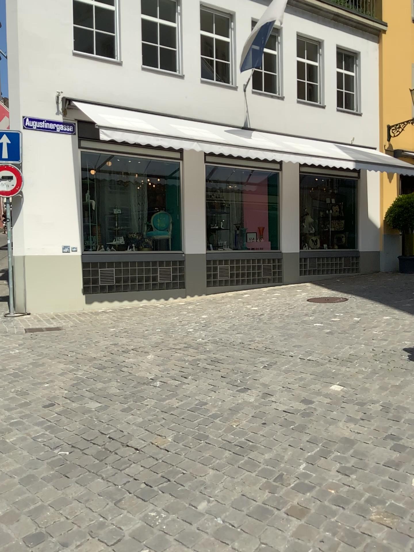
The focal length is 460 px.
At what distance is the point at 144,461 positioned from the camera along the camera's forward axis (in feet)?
8.76

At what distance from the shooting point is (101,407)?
3.52m

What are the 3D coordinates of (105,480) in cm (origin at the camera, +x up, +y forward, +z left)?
(-111, 247, 55)

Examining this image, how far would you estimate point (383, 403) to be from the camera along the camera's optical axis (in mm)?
3529

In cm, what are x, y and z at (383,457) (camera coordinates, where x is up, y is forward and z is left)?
(-107, 270, -103)

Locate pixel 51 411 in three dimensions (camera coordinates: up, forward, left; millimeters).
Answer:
(-1035, 3455, 1176)

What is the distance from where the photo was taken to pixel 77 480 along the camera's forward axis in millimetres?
2473

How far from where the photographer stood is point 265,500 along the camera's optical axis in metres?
2.28

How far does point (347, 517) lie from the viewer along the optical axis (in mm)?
2137

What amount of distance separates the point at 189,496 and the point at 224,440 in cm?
64

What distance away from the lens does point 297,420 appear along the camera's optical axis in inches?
127

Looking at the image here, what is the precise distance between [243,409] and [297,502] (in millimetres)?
1186

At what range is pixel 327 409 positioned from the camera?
11.2 feet

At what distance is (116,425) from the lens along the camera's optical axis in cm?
319

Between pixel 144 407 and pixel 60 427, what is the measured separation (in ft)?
2.09
